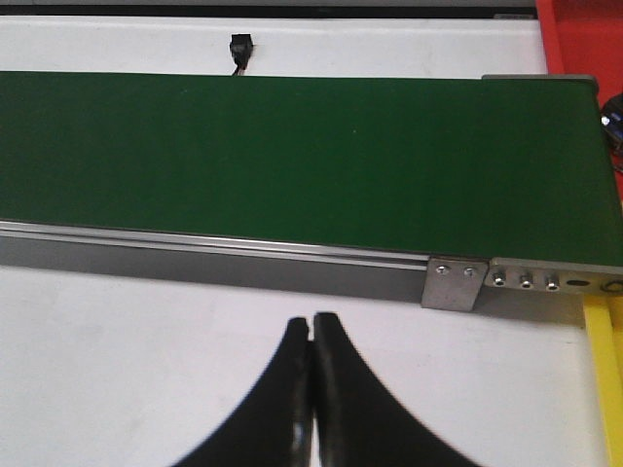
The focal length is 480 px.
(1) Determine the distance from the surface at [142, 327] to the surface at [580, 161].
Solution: 31.7 centimeters
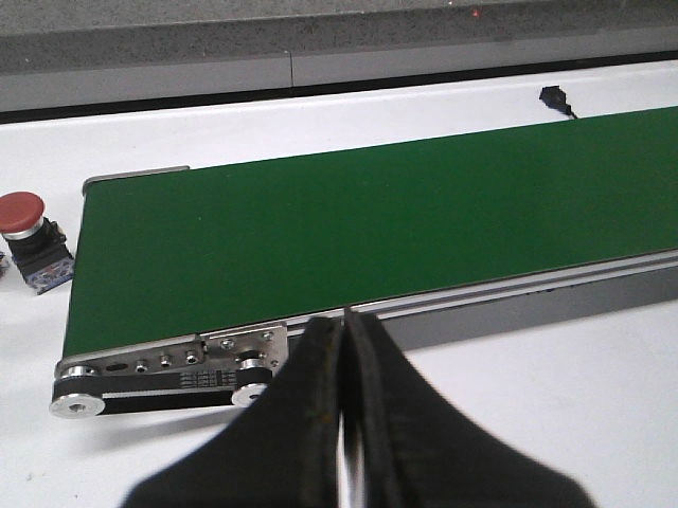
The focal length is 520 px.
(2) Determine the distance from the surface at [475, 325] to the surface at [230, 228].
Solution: 19.6 centimeters
